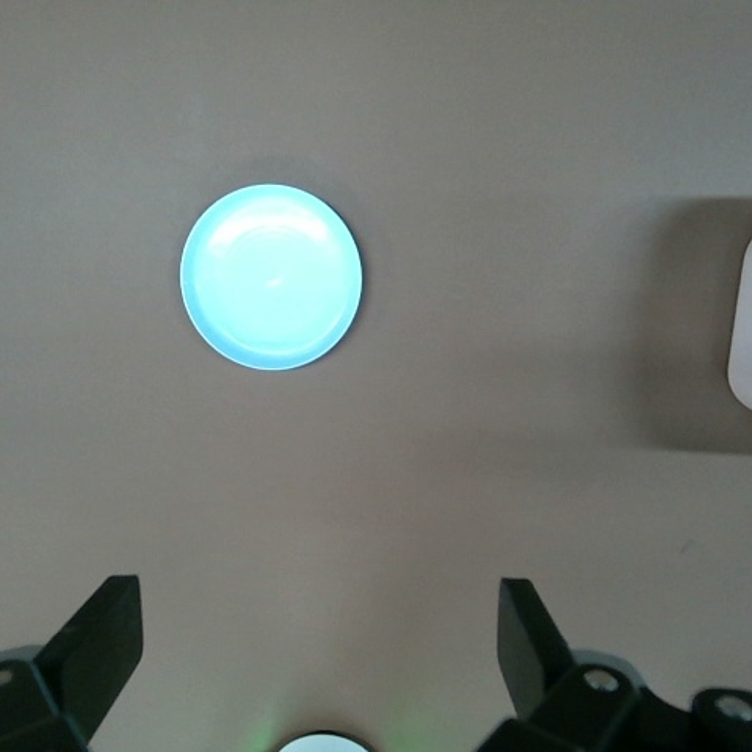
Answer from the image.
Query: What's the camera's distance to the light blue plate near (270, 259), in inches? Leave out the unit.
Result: 24
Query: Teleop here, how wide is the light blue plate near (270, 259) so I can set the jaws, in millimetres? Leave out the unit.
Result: 183
